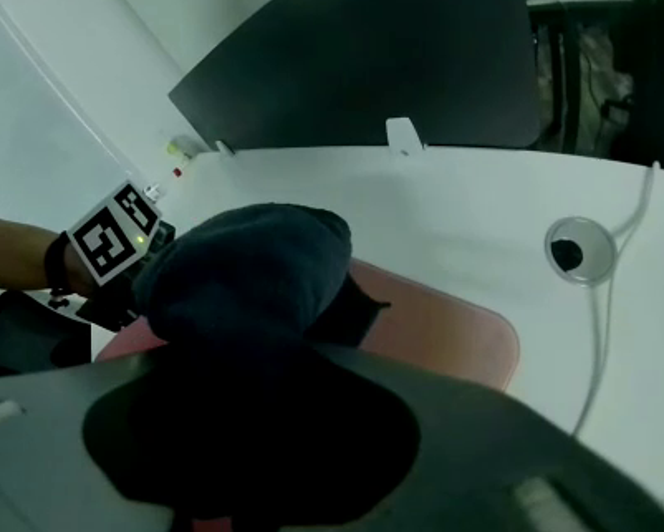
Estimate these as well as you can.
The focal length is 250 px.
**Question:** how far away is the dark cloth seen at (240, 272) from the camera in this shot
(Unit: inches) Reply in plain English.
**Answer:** The camera sees the dark cloth seen at (240, 272) at a depth of 3.2 inches.

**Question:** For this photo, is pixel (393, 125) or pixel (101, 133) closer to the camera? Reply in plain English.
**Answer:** In the comparison between pixel (393, 125) and pixel (101, 133), the closer to the camera is pixel (393, 125).

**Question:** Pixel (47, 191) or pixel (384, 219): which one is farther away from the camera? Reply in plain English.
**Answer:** Comparing how far pixel (47, 191) and pixel (384, 219) are from the camera, the farther is pixel (47, 191).

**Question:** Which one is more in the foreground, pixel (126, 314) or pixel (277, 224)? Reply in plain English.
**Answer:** Between pixel (126, 314) and pixel (277, 224), the one closer to the camera is pixel (277, 224).

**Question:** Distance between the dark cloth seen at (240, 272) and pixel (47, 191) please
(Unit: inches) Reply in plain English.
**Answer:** Taking depth into account, the dark cloth seen at (240, 272) and pixel (47, 191) are 39.4 inches apart.

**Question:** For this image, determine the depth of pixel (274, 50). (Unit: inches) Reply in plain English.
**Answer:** The distance from the camera to pixel (274, 50) is 10.4 inches.

